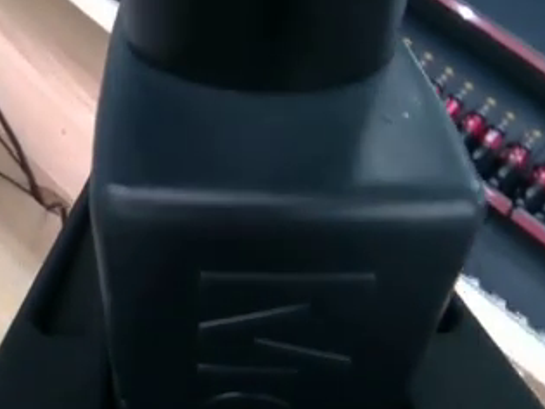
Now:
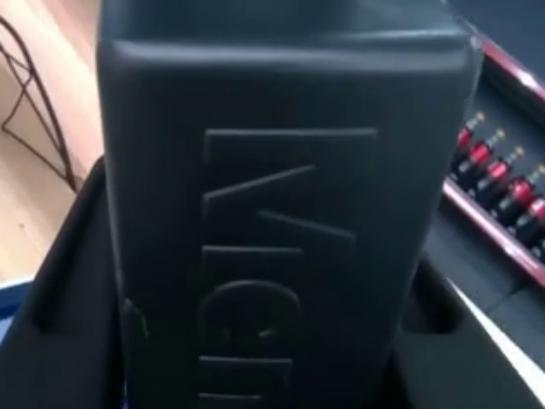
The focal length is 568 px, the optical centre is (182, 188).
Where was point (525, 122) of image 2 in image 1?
[470, 57]
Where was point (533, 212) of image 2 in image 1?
[487, 144]
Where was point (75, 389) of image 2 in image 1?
on the gripper
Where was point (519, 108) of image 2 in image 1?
[464, 43]
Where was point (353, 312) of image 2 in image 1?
on the gripper
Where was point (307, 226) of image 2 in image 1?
on the gripper
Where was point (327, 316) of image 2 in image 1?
on the gripper
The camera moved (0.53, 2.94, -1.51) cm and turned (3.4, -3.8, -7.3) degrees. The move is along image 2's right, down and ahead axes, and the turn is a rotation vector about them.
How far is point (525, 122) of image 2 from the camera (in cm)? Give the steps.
In image 1: (470, 57)
Lens distortion: small
Corrected for the turn = (470, 57) rotated by (-3.4, 3.8, 7.3) degrees = (529, 129)
Shift in y = 129 - 122 = 7 px, too small to triangulate
Depth by eye ≈ 277.6 cm
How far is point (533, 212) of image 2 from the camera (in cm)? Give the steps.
In image 1: (487, 144)
Lens distortion: small
Corrected for the turn = (487, 144) rotated by (-3.4, 3.8, 7.3) degrees = (538, 220)
Shift in y = 220 - 212 = 8 px, too small to triangulate
Depth by eye ≈ 250.9 cm
